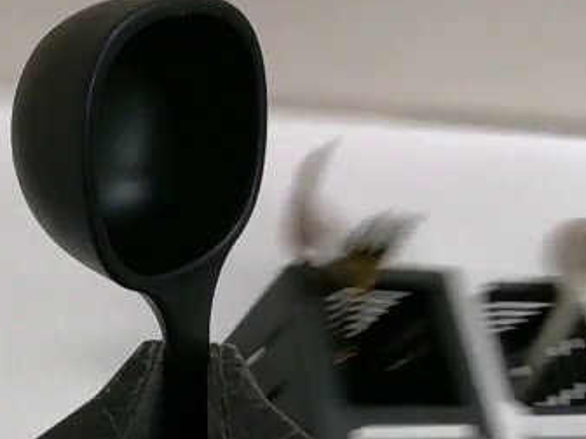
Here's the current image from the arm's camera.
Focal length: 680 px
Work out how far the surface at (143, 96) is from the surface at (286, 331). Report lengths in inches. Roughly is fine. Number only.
10
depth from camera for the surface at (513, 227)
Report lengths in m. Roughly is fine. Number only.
0.70
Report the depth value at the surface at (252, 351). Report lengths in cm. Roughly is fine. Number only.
40
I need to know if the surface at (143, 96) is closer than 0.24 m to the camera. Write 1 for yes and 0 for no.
1
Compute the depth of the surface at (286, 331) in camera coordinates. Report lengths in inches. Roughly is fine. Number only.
15
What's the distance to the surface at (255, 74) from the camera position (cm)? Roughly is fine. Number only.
12
